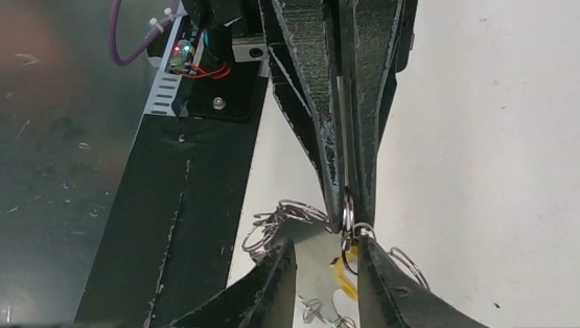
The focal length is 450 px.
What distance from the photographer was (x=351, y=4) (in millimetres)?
147

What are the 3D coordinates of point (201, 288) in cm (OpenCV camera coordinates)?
(-8.1, 11.5, 41.7)

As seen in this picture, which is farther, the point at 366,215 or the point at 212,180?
the point at 212,180

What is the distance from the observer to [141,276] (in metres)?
0.424

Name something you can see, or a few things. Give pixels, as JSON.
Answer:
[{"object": "yellow tag", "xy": [343, 277]}]

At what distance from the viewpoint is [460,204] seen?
44.8cm

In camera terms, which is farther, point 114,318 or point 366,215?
point 114,318

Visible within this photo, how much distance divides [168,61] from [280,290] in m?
0.487

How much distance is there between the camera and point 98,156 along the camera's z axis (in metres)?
0.487

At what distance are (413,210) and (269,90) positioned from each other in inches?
8.27

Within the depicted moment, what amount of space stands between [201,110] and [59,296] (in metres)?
0.228

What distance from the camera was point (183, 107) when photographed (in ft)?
1.672

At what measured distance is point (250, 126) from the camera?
0.499m

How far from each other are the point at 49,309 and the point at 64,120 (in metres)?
0.203

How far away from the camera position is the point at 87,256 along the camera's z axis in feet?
1.430

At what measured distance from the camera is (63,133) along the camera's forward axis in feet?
1.647

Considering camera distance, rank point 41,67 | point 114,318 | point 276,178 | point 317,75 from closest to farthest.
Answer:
point 317,75 < point 114,318 < point 276,178 < point 41,67

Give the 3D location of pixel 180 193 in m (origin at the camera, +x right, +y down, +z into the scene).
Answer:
(-0.109, 0.031, 0.463)
